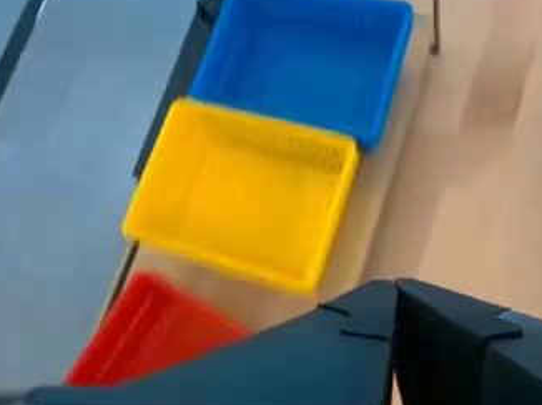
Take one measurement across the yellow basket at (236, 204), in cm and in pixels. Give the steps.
True size ~ 11.9 cm
Opposite edges: (216, 268), (265, 118)
Size in the image = sqrt((265 - 216)**2 + (268 - 118)**2) = 158 px
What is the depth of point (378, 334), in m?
0.077
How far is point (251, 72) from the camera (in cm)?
48.6
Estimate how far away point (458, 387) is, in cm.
6.5
